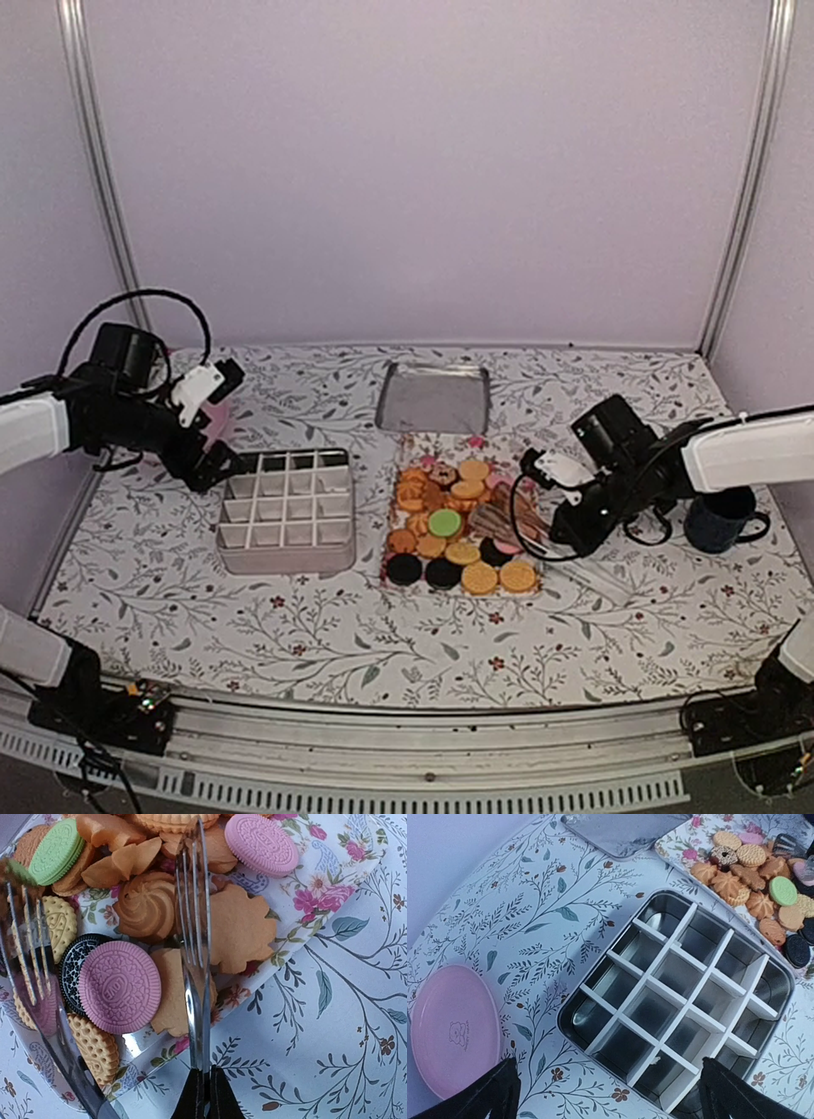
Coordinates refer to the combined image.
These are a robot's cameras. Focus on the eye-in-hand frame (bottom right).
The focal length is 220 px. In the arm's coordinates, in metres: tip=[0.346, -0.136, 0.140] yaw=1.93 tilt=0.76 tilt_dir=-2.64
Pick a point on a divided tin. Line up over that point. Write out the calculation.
Divided tin: pixel (680, 1005)
Going straight down, the gripper lands at: (626, 1049)
Error right in the picture ≈ 0.054 m
Error up in the picture ≈ 0.042 m
Picture right, in the arm's axes = (cos(yaw), sin(yaw)) = (cos(1.93), sin(1.93)) = (-0.352, 0.936)
Picture up, in the arm's axes = (-sin(yaw), cos(yaw)) = (-0.936, -0.352)
Move = error right * picture right + error up * picture up = 0.054 * (-0.352, 0.936) + 0.042 * (-0.936, -0.352) = (-0.058, 0.036) m
Goal = tip + move = (0.346, -0.136) + (-0.058, 0.036) = (0.288, -0.100) m
Length of the move = sqrt((-0.058)^2 + 0.036^2) = 0.068 m
Lined up before the move (within 0.02 m)? 0.068 >= 0.02, so no
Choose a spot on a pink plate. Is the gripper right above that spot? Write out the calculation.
Pink plate: pixel (455, 1031)
Going straight down, the gripper lands at: (626, 1049)
Error right in the picture ≈ -0.246 m
Error up in the picture ≈ 0.004 m
Picture right, in the arm's axes = (cos(yaw), sin(yaw)) = (cos(1.93), sin(1.93)) = (-0.352, 0.936)
Picture up, in the arm's axes = (-sin(yaw), cos(yaw)) = (-0.936, -0.352)
Move = error right * picture right + error up * picture up = -0.246 * (-0.352, 0.936) + 0.004 * (-0.936, -0.352) = (0.083, -0.232) m
Goal = tip + move = (0.346, -0.136) + (0.083, -0.232) = (0.429, -0.368) m
Length of the move = sqrt(0.083^2 + (-0.232)^2) = 0.246 m
Lined up (within 0.02 m)? 0.246 >= 0.02, so no
